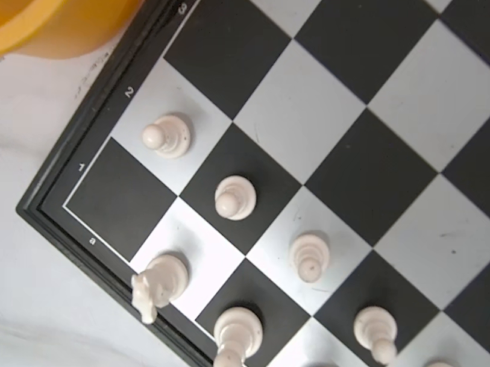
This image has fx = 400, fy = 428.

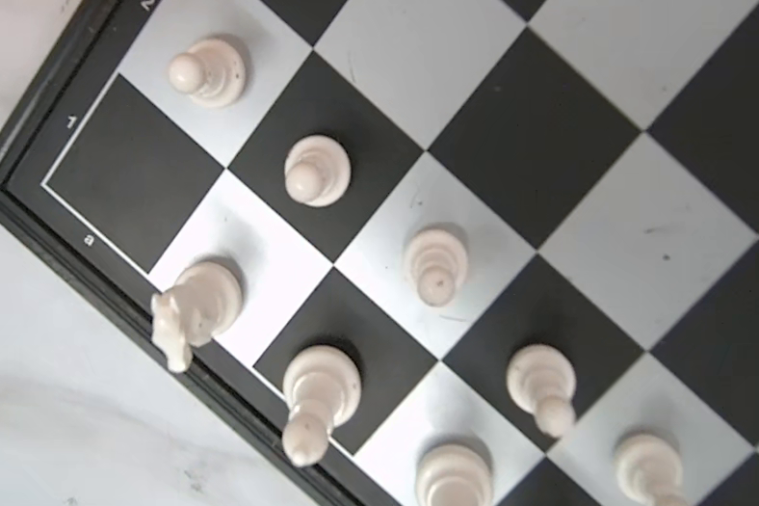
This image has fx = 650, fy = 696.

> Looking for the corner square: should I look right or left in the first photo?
left
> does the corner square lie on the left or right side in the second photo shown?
left
